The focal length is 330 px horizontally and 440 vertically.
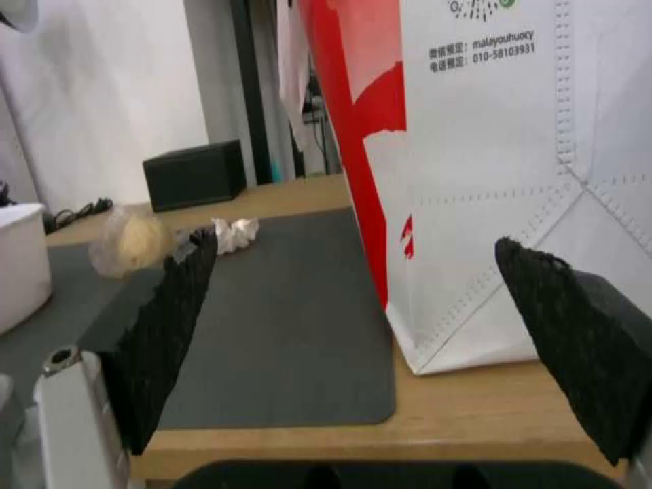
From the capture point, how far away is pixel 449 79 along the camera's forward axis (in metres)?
0.194

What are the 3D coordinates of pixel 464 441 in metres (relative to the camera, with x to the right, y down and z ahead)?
(0.083, 0.089, 0.200)

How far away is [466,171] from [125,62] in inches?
37.17

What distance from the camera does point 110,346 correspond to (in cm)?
7.0

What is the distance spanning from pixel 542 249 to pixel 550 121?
58 mm

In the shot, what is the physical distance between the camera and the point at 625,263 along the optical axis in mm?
201

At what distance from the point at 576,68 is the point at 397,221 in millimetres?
118

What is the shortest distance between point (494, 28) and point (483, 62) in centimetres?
1.5

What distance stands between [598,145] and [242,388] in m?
0.267

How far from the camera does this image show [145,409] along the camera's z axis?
0.251ft

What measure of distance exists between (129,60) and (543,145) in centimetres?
96.7

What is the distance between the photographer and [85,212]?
883mm

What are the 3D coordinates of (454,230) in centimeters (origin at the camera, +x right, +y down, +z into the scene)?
(8.2, -0.7, 21.2)

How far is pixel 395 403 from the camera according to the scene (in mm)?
228

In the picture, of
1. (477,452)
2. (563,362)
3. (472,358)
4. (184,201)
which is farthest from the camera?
(184,201)

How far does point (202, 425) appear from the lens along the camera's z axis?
9.35 inches

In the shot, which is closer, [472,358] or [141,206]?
[472,358]

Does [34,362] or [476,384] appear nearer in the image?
[476,384]

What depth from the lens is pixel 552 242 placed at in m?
0.204

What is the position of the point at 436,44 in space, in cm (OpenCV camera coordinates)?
(6.4, -8.8, 19.2)

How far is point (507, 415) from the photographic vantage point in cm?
20.5

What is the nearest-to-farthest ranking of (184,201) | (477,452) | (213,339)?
(477,452), (213,339), (184,201)
